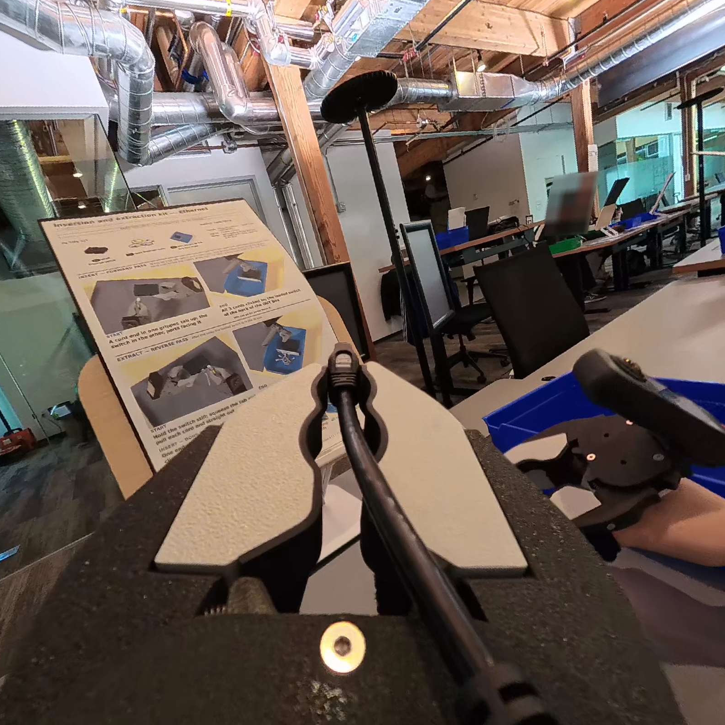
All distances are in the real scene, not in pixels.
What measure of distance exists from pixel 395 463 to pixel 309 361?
437mm

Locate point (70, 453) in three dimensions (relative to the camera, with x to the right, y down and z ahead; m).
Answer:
(-3.841, 1.209, 4.559)

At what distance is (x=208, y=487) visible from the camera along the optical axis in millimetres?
74

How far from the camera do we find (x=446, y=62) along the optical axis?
525.4 cm

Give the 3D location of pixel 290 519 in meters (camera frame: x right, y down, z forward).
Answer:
(-0.014, 0.031, 0.068)

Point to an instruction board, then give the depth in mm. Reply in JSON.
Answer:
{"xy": [189, 312], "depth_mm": 462}

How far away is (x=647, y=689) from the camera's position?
0.048 m

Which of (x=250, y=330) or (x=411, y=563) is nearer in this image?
(x=411, y=563)

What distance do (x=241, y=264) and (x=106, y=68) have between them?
10.570 ft

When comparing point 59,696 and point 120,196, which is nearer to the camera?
point 59,696

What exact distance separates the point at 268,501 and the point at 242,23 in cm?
405.4

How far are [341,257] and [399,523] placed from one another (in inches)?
131.73

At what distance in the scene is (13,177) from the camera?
11.219ft

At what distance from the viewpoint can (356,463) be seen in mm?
88

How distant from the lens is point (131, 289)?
17.70 inches

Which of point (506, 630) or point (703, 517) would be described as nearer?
point (506, 630)

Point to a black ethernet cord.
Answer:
(376, 473)

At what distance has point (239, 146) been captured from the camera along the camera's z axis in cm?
409.5

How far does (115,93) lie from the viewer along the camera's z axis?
2.740m
